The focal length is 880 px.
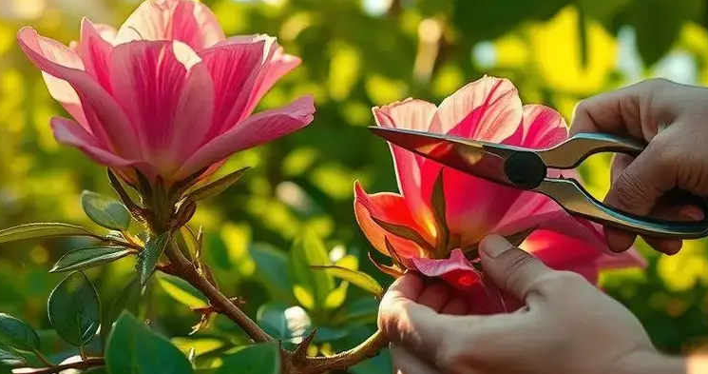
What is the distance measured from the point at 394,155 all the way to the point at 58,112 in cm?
137

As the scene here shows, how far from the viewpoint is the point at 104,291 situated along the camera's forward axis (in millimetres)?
1045

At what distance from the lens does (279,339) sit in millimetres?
691

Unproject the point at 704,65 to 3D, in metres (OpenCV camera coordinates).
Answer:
(0.86, -0.30, 2.20)

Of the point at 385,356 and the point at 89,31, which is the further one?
the point at 385,356

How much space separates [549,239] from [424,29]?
1.26 metres

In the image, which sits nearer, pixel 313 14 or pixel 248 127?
pixel 248 127

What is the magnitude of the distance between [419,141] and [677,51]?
176 cm

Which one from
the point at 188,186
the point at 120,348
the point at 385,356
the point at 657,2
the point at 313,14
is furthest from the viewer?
the point at 313,14

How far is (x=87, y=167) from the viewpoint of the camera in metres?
1.66

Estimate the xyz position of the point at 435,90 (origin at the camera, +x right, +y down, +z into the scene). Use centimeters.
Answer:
(15, -18, 165)

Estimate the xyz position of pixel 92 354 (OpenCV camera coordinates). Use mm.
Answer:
(-218, 139, 717)

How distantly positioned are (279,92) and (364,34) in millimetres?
206

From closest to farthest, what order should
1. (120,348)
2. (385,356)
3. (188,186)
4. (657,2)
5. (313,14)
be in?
(120,348), (188,186), (385,356), (657,2), (313,14)

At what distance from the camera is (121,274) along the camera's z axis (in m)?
1.11

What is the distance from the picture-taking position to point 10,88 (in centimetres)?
203

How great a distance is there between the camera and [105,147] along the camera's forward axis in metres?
0.59

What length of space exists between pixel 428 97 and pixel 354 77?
29 centimetres

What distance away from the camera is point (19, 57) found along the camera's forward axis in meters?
2.01

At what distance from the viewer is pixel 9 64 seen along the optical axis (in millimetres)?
2053

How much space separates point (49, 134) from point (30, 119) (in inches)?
3.7

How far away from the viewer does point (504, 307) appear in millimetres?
652

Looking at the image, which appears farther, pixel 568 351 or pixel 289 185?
pixel 289 185
